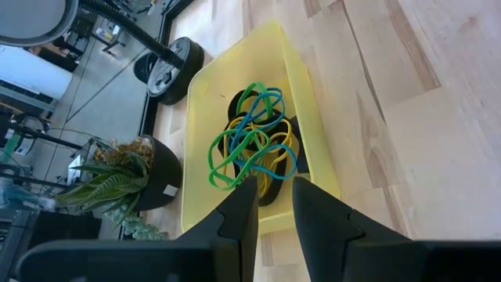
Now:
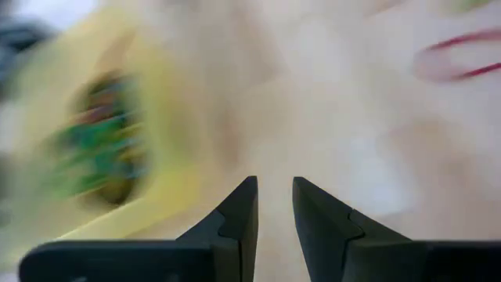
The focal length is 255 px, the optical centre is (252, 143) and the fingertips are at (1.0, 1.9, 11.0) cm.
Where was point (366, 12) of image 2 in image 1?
out of view
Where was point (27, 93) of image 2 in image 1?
[196, 99]
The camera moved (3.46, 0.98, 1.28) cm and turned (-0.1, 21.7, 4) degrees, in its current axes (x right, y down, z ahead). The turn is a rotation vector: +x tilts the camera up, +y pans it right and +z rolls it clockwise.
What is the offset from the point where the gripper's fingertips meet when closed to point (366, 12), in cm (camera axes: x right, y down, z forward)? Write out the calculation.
In image 1: out of view, so can't triangulate
Depth by eye ≈ 20.3 cm
Right of the camera = (x - centre x) · depth / focal length = (366 - 252) · 20.3 / 255 = 9.1 cm
Down from the camera = (y - centre y) · depth / focal length = (12 - 143) · 20.3 / 255 = -10.4 cm
From the fingertips = (right, down, depth) - fingertips = (9.1, -10.4, 20.3) - (1.0, 1.9, 11.0) = (8.1, -12.3, 9.3) cm
Between the fingers? no
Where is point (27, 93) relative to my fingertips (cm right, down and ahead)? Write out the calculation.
In image 1: (196, 99)
Lens distortion: small
With the camera's turn undone = (196, 99) rotated by (0.1, -21.7, -4) degrees = (76, 99)
Disparity in x = 76 - 27 = 49 px
Pixels from centre = 76 - 252 = -176 px
Depth = (focal length · move right - pixels from centre · move ahead) / disparity = (255 · 3.46 - (-176) · 1.28) / 49 = (882.3 - (-225.28)) / 49 = 1107.58 / 49 = 22.6 cm
Right of the camera ≈ -20.3 cm
Down from the camera ≈ -4.5 cm
From the fingertips = (right, down, depth) - fingertips = (-20.3, -4.5, 22.6) - (1.0, 1.9, 11.0) = (-21.3, -6.4, 11.6) cm
Between the fingers? no
